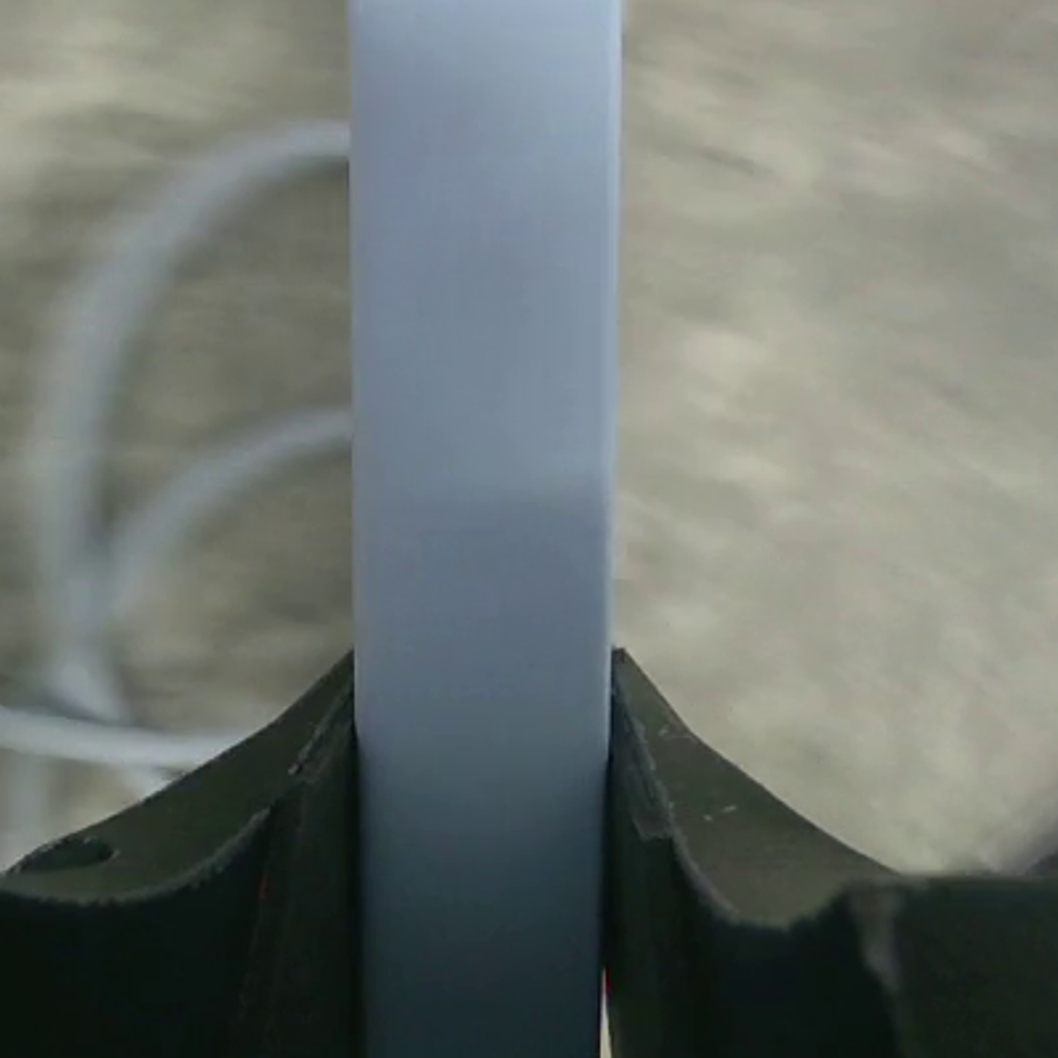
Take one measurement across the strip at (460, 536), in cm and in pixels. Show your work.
Real span ≈ 2.5 cm
Endpoints: (355, 536), (609, 536)
Span in pixels = 609 - 355 = 254 px
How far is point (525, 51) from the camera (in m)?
0.093
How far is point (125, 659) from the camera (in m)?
0.209
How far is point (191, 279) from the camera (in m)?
0.198
